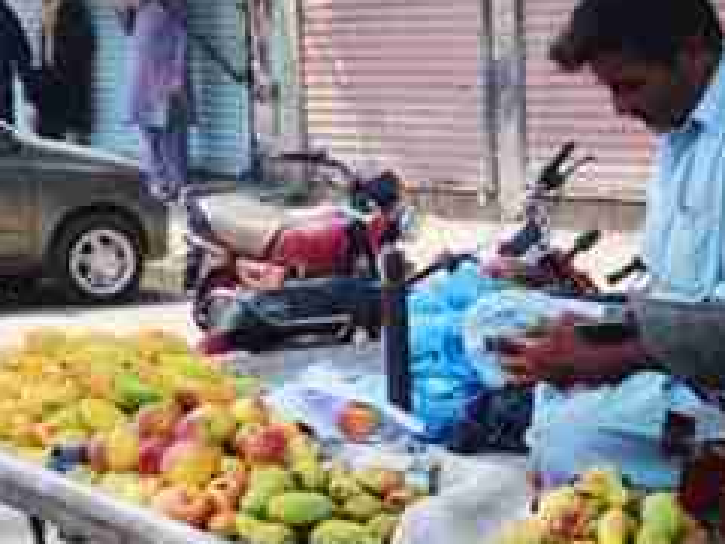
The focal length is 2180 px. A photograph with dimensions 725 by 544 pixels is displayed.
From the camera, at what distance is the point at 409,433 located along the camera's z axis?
14.2ft

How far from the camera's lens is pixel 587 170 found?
1393 centimetres

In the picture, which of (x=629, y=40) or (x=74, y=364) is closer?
(x=629, y=40)

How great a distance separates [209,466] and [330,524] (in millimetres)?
396

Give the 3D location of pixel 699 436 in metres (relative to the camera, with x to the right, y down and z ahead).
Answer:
(0.52, 0.26, 3.38)

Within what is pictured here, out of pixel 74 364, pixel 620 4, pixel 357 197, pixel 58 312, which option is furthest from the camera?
pixel 58 312

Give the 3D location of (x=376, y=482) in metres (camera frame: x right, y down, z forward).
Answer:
(0.02, 0.36, 3.76)

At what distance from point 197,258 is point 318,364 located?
580 cm

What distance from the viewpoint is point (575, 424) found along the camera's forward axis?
3.70 m

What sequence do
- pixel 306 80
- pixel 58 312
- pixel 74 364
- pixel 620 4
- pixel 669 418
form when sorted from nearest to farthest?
pixel 669 418, pixel 620 4, pixel 74 364, pixel 58 312, pixel 306 80

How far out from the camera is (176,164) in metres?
16.7

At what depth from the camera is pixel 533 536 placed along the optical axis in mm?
3227

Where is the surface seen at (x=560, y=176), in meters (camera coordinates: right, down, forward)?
(0.80, -0.39, 8.86)

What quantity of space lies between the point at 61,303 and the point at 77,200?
2.37 ft

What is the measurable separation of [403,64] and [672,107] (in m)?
11.6

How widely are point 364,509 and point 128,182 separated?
31.7 ft

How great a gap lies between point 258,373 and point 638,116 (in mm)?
1662

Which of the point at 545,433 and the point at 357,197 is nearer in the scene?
the point at 545,433

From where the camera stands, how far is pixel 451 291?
643 cm

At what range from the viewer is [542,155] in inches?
566

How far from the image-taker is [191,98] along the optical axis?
17.4m

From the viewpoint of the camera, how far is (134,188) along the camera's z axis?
1318cm
